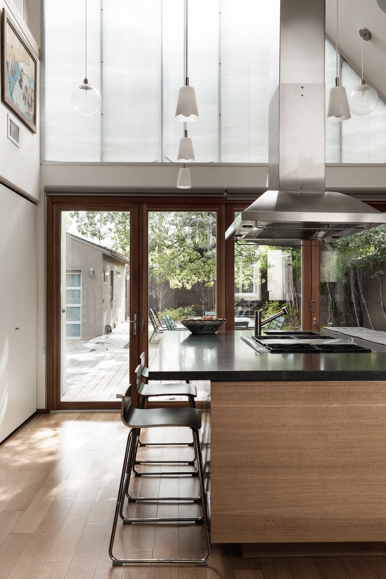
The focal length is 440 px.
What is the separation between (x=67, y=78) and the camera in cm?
472

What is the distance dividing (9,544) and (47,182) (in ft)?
11.4

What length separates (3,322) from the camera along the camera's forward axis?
379cm

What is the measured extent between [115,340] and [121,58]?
3061 mm

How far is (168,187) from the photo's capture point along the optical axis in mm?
4668

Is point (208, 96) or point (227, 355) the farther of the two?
point (208, 96)

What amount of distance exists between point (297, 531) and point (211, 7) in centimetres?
504

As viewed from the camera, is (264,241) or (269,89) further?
(269,89)

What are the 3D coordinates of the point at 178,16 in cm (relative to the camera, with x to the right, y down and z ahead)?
(-16, -298, 479)

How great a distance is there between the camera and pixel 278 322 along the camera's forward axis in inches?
193

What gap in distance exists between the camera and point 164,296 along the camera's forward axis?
4.83 meters

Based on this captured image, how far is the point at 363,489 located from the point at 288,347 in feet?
2.78

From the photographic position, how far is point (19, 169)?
4.02m

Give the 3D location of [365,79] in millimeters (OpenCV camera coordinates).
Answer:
(1891, -2294, 4809)

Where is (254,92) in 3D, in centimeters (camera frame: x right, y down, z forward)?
(67, -216, 483)

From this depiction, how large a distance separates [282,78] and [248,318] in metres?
2.65

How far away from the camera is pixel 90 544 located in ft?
7.49

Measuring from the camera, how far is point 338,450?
2.10 metres

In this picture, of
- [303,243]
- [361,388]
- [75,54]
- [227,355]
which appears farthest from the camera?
[75,54]

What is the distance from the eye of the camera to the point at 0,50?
3.53 metres

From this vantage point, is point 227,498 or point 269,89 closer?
point 227,498

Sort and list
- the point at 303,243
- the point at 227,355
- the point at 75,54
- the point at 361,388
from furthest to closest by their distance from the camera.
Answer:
the point at 75,54
the point at 303,243
the point at 227,355
the point at 361,388

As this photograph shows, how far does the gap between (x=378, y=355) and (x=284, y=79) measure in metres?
1.79
